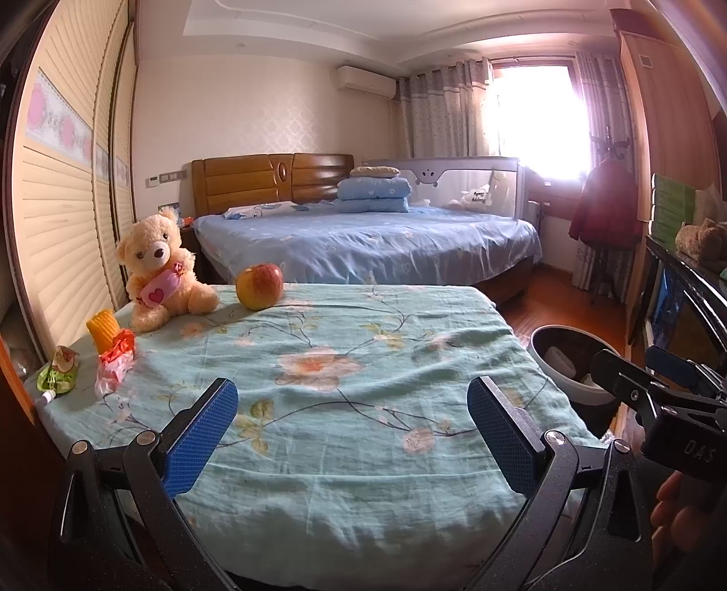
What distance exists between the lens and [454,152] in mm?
2638

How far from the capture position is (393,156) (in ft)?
10.927

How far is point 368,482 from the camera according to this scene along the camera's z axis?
0.616 feet

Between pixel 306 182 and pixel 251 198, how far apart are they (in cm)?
62.5

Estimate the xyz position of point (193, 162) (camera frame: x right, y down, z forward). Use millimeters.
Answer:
(-1388, -1211, 2005)

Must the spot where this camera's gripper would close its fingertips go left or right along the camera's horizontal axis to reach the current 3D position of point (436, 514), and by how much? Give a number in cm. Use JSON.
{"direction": "right", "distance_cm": 6.4}

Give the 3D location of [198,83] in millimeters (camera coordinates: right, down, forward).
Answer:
(-1432, -2034, 1768)

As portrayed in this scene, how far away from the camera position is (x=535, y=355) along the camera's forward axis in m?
0.353

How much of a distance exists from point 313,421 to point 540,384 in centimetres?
26.1

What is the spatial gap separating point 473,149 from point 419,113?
90.8 cm

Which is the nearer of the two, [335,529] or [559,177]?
[335,529]

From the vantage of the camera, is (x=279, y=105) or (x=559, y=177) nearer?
(x=559, y=177)

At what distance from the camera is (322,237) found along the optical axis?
77.6 cm

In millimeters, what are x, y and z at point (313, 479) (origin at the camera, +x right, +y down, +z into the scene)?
(-29, 145, 191)

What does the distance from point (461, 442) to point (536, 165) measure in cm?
287.2

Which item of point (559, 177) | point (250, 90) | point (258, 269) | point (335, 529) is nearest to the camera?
point (335, 529)

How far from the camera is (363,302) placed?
1.706ft

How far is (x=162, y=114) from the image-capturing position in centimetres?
169.3

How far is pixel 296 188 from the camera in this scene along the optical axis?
8.685 feet

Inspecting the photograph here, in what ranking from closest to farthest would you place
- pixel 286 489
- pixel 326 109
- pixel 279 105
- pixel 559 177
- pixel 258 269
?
pixel 286 489, pixel 258 269, pixel 559 177, pixel 279 105, pixel 326 109

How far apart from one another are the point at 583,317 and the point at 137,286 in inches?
86.07

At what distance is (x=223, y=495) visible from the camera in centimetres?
16.8

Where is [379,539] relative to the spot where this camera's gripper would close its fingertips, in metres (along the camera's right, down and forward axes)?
(0.021, 0.131, 0.009)

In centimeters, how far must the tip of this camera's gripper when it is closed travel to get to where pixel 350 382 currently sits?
19.3

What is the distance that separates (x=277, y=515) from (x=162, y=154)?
274.4 centimetres

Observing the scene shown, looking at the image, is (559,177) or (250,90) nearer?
(559,177)

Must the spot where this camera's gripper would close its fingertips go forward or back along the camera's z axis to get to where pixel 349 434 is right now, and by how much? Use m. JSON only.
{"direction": "forward", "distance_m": 0.109}
